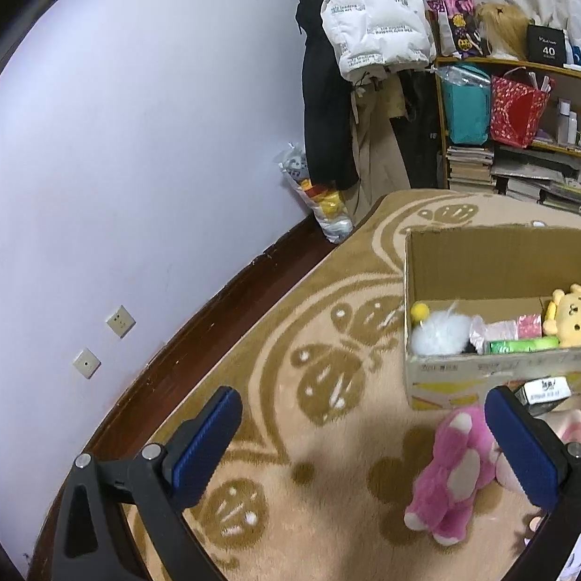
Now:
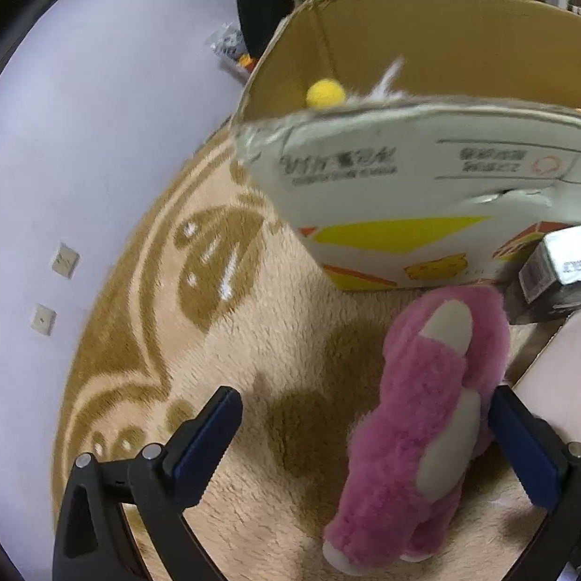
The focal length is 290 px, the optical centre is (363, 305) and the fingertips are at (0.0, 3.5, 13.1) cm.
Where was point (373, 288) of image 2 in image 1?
[430, 408]
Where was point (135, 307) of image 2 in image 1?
[255, 400]
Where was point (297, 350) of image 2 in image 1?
[388, 438]
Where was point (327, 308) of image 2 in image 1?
[405, 417]
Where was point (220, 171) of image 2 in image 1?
[322, 316]
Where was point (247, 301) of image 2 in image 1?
[355, 410]
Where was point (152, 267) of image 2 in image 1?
[271, 375]
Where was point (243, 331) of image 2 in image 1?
[352, 426]
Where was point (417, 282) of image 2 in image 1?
[453, 406]
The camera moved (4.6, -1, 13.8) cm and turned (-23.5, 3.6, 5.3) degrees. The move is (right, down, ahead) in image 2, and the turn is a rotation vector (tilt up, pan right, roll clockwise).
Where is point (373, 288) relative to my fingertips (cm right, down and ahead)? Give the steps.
In image 1: (430, 408)
Lens distortion: too large to triangulate
Depth by eye ≈ 14.4 cm
Right of the camera = (x - centre x) * depth / focal length = (373 - 363) * 14.4 / 290 = 0.5 cm
Down from the camera = (y - centre y) * depth / focal length = (288 - 305) * 14.4 / 290 = -0.8 cm
Offset = (right, down, depth) - fingertips = (0.5, -0.8, 14.4) - (0.0, 3.5, 13.1) = (0.5, -4.3, 1.3) cm
Between the fingers? no
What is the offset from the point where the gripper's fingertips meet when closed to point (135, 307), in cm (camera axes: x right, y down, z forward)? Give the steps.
In image 1: (255, 400)
Lens distortion: too large to triangulate
Depth by eye ≈ 18.6 cm
Right of the camera ≈ -19.1 cm
Down from the camera ≈ 0.2 cm
Offset = (right, down, depth) - fingertips = (-19.1, 0.2, 18.6) - (0.0, 3.5, 13.1) = (-19.1, -3.3, 5.5) cm
Between the fingers? no
